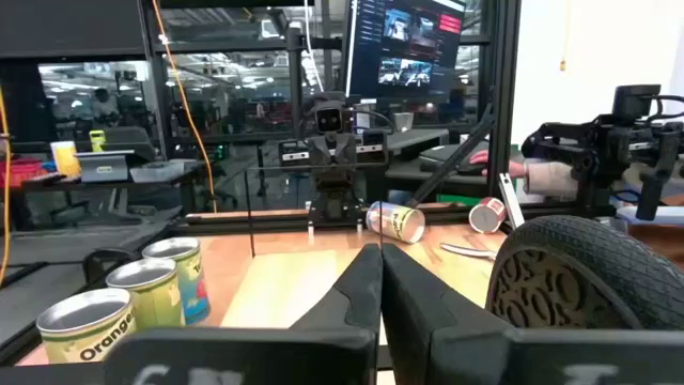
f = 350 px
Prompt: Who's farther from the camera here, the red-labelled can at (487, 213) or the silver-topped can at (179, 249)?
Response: red-labelled can

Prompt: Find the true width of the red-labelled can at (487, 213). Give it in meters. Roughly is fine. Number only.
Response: 0.08

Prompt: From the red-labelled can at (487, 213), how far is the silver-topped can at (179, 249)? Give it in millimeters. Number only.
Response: 571

